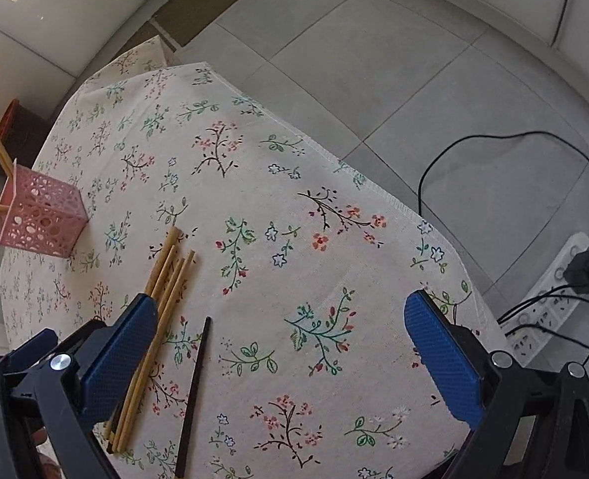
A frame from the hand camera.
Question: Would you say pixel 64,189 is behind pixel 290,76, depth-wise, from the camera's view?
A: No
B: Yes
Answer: A

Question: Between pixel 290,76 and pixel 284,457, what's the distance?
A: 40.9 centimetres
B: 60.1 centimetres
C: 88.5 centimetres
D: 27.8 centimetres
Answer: B

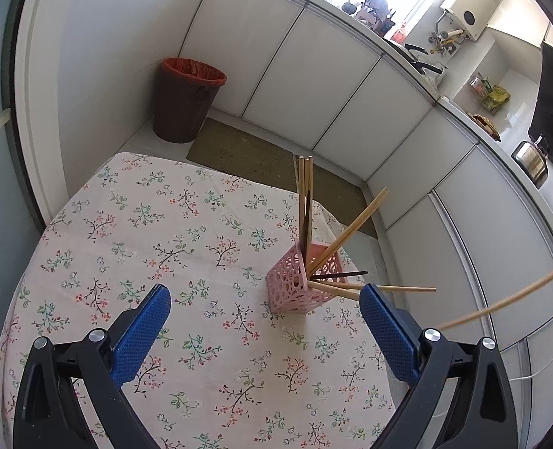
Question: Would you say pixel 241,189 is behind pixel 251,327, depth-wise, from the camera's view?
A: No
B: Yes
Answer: B

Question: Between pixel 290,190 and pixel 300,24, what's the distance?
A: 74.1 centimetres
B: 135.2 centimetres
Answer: A

